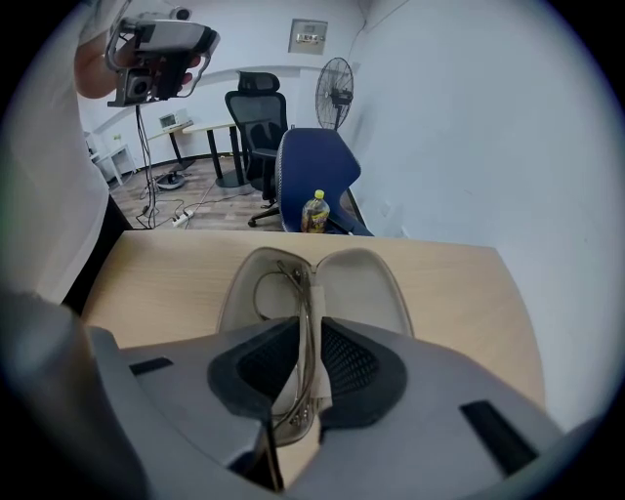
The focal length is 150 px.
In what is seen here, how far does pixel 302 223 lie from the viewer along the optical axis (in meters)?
0.591

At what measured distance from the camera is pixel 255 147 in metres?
0.835

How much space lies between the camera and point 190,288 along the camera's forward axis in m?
0.157

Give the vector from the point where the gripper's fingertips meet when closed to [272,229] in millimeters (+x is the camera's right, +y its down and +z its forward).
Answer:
(-331, -175, 1142)

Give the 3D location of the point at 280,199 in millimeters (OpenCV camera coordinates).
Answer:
(-118, -164, 538)

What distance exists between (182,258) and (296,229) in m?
0.543

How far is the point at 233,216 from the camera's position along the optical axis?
129.4 cm

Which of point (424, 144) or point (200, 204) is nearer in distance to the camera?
point (424, 144)

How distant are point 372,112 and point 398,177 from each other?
0.880m

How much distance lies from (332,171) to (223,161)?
7.925 feet

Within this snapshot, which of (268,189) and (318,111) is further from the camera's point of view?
(318,111)

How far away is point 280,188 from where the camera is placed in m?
0.498

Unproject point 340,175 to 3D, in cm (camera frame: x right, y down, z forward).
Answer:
(13.9, -33.2, 67.9)

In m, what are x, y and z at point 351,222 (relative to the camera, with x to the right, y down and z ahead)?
(0.221, -0.118, 0.812)

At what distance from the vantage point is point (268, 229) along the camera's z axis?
1.236 m

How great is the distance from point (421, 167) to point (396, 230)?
422 millimetres

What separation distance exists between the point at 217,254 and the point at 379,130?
151.1 centimetres

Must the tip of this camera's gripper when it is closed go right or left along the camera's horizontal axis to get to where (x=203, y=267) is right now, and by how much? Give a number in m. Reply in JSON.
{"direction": "left", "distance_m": 0.146}

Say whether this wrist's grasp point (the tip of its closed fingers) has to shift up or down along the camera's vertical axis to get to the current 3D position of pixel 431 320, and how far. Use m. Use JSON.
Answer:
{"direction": "down", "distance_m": 0.058}

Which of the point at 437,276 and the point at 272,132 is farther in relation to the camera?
the point at 272,132

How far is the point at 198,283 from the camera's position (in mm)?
163

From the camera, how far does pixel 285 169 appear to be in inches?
19.30

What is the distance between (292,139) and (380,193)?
88.1 centimetres

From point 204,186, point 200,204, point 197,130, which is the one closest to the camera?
point 197,130

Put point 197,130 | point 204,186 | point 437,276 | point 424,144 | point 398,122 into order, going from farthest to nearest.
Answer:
point 204,186, point 197,130, point 398,122, point 424,144, point 437,276

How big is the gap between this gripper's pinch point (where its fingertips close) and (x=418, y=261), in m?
0.231

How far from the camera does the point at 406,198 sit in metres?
0.806
